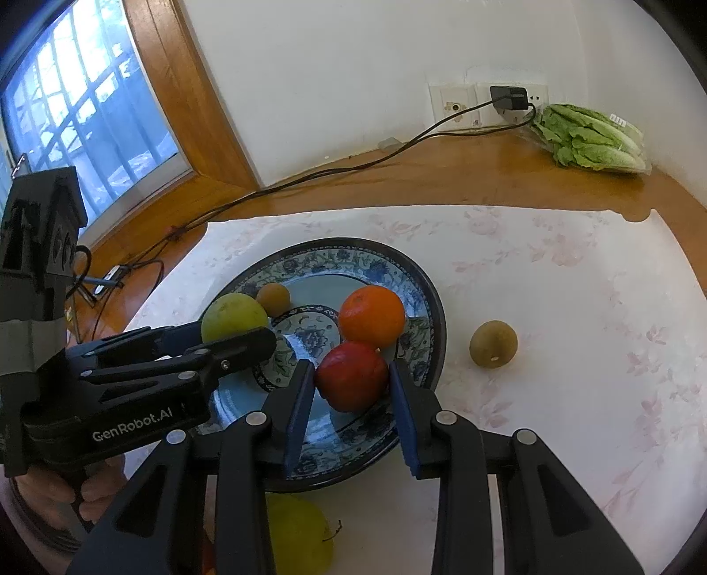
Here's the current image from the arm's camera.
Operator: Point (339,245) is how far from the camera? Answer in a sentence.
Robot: The camera is separated from point (339,245) by 0.20 meters.
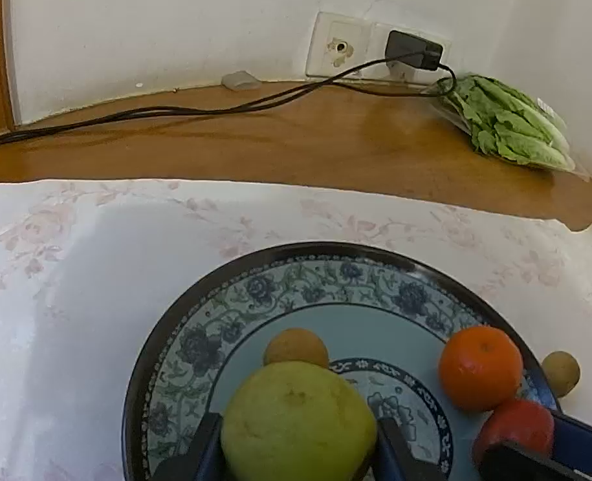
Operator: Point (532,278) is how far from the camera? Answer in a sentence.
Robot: The camera is separated from point (532,278) by 0.24 meters.
